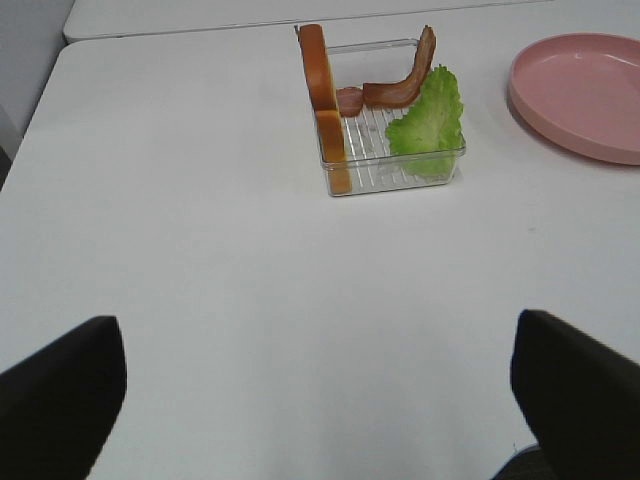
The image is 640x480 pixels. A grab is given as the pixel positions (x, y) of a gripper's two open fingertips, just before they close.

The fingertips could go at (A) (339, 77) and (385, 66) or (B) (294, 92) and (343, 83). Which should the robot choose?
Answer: B

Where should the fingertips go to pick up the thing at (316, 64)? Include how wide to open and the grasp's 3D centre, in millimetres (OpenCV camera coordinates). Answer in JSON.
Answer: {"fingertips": [[289, 68], [335, 62]], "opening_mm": 42, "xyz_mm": [-5, -137, 445]}

